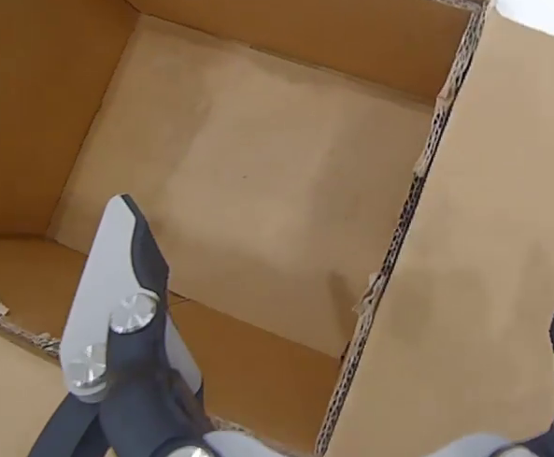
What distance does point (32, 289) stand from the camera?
31.2cm

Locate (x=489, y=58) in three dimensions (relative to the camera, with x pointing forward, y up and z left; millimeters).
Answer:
(190, 80, -97)

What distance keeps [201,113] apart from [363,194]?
160 millimetres

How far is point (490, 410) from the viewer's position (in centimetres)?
19.6

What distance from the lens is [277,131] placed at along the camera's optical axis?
1.252 feet

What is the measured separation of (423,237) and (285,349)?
186mm

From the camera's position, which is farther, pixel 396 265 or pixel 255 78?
pixel 255 78

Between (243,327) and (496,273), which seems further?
(243,327)

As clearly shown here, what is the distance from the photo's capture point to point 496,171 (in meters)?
0.192

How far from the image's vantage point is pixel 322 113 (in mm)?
370

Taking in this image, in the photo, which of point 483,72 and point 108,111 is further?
point 108,111

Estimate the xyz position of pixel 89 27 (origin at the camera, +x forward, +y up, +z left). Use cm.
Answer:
(38.8, 16.7, 15.8)

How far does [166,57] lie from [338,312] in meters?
0.271

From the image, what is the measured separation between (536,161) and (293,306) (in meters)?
0.236

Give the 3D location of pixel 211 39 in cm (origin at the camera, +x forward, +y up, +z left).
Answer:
(40.2, 16.8, 6.2)

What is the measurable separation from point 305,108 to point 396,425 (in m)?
0.256

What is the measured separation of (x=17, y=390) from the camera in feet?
0.815

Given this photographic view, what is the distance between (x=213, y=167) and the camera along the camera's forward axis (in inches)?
15.67

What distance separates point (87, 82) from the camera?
1.349 feet

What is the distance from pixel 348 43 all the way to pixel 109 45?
0.745 ft

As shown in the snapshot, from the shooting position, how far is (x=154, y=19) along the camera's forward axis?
1.378ft
